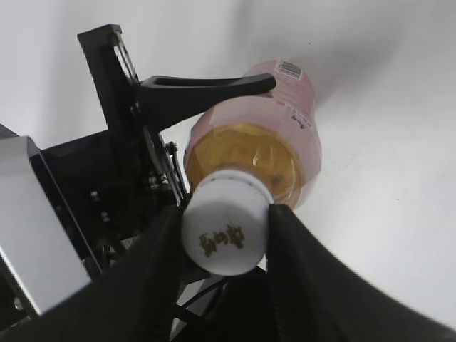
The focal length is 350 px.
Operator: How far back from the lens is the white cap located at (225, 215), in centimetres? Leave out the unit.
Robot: 10
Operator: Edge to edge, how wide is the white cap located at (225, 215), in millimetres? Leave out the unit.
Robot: 24
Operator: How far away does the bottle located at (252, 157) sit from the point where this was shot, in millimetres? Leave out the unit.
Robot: 130
